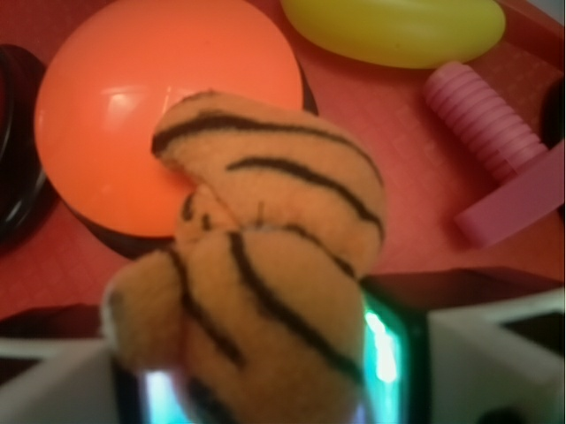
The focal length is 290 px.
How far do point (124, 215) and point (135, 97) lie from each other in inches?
1.11

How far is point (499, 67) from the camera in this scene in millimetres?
109

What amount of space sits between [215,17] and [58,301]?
0.104 meters

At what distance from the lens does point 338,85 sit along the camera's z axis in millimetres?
107

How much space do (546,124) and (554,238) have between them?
0.146ft

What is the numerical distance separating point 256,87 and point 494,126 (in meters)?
0.072

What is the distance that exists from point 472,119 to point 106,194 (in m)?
0.106

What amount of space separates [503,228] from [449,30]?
66 mm

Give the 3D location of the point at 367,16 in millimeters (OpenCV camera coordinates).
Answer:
(32, -64, 89)

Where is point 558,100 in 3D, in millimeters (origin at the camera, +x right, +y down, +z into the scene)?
(115, -46, 101)

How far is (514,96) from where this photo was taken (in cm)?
10.7

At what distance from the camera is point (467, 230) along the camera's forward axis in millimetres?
88

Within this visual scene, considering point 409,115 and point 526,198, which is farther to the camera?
point 409,115

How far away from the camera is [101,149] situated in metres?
0.067

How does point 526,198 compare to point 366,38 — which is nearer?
point 526,198

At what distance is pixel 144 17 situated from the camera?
0.073 metres

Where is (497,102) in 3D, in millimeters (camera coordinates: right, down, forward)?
(70, -35, 84)

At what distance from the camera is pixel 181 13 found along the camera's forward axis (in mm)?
74

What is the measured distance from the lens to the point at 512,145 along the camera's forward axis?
0.079 meters

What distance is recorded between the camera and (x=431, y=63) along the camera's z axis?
0.317 feet

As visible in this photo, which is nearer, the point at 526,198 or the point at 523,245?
the point at 526,198
